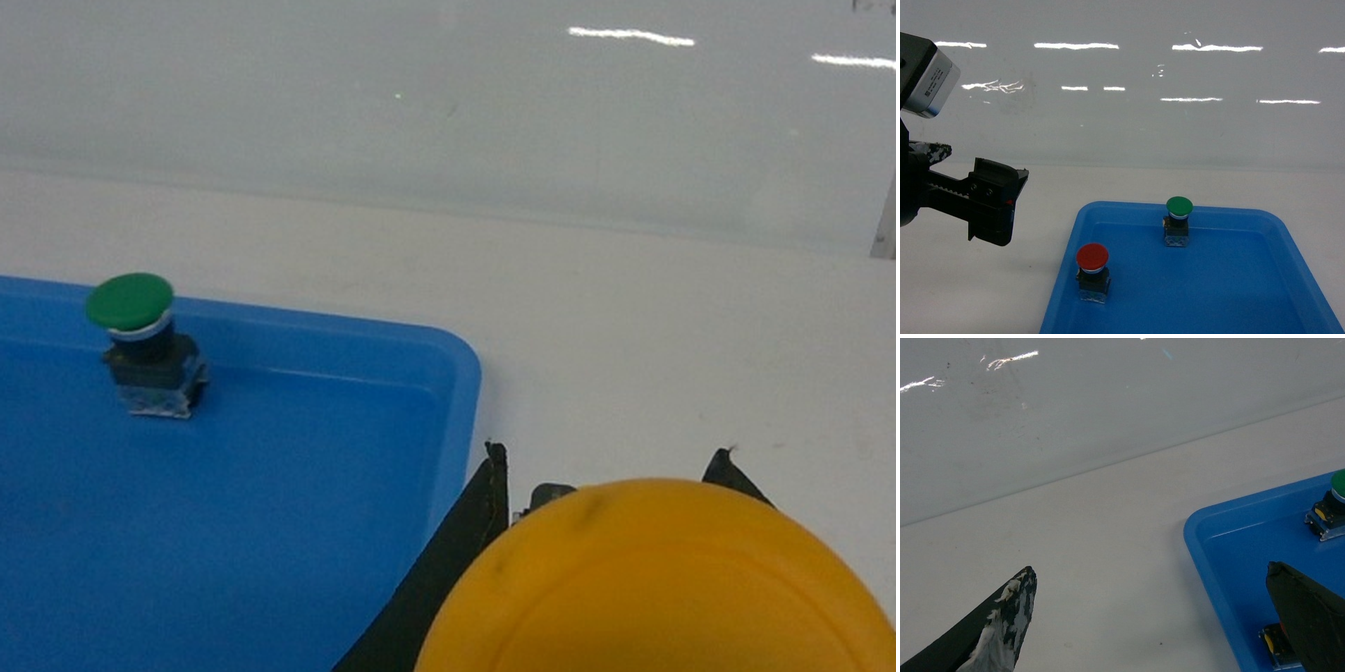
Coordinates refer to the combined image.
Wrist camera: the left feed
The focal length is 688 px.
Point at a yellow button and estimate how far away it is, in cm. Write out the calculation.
Pixel: (669, 612)
Edges: (445, 601), (876, 601)
Size in the image = 876 - 445 = 431 px
Physical size ≈ 4.2 cm
Distance = focal length · physical size / size in the image = 688 · 4.2 / 431 = 6.7 cm
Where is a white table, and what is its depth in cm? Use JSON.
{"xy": [700, 363], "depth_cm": 44.6}
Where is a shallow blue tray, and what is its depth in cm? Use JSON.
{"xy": [238, 535], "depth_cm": 31.9}
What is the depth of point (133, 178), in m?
0.550
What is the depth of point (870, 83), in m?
0.529
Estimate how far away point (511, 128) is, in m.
0.535
